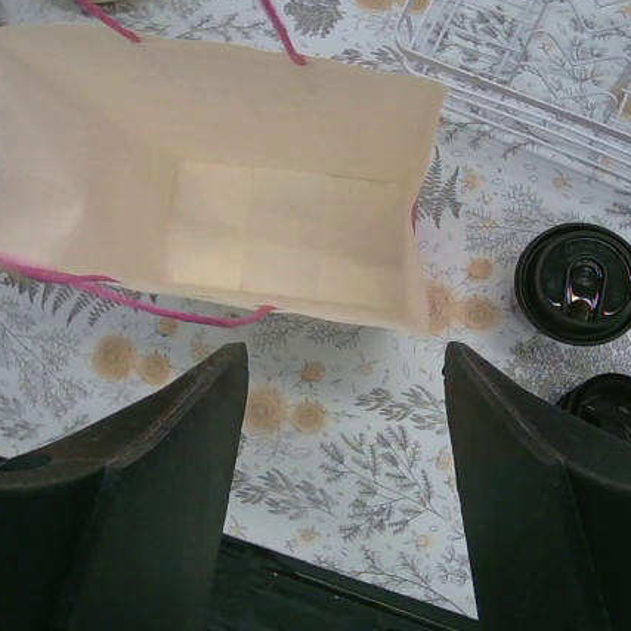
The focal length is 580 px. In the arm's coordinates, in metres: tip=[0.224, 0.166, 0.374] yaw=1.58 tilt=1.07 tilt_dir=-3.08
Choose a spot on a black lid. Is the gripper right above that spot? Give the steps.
Black lid: pixel (580, 284)
Going straight down, the gripper lands at: (391, 384)
Error right in the picture: about 0.134 m
Error up in the picture: about 0.066 m
Picture right, in the arm's axes = (cos(yaw), sin(yaw)) = (cos(1.58), sin(1.58)) = (-0.009, 1.000)
Picture up, in the arm's axes = (-sin(yaw), cos(yaw)) = (-1.000, -0.009)
Move = error right * picture right + error up * picture up = 0.134 * (-0.009, 1.000) + 0.066 * (-1.000, -0.009) = (-0.067, 0.133) m
New position = tip + move = (0.224, 0.166) + (-0.067, 0.133) = (0.157, 0.299) m
Distance to move = sqrt((-0.067)^2 + 0.133^2) = 0.149 m
Lined up (within 0.02 m)? 0.149 >= 0.02, so no
